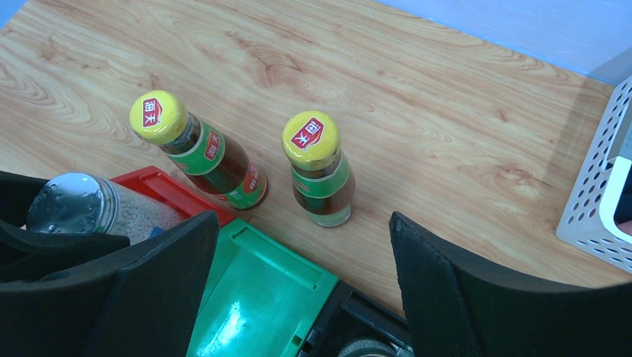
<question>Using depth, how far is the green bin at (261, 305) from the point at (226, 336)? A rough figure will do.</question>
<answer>47mm</answer>
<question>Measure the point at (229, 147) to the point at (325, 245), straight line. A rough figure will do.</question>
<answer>152mm</answer>
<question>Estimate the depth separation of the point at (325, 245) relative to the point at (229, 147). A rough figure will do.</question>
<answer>84mm</answer>
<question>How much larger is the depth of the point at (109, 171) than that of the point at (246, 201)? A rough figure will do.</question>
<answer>70mm</answer>
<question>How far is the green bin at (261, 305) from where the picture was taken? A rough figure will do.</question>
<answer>332mm</answer>
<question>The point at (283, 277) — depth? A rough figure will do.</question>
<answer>337mm</answer>
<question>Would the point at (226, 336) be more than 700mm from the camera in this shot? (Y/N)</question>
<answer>N</answer>
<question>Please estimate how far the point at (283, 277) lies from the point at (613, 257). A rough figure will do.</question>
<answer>309mm</answer>
